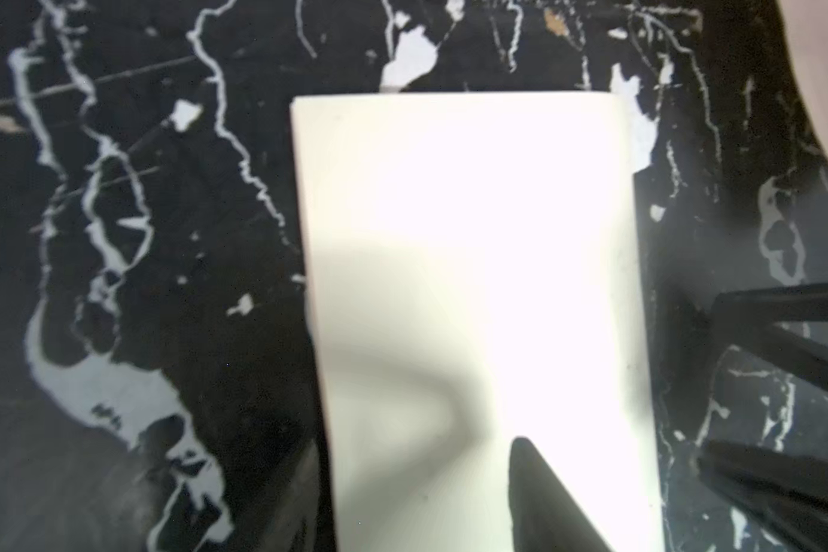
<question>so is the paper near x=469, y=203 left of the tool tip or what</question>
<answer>no</answer>
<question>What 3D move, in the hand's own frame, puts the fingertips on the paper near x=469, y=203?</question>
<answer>right by 0.015 m, up by 0.045 m, forward by 0.040 m</answer>
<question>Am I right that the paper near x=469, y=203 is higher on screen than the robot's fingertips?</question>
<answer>yes</answer>
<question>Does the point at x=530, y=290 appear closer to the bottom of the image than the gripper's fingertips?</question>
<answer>no</answer>
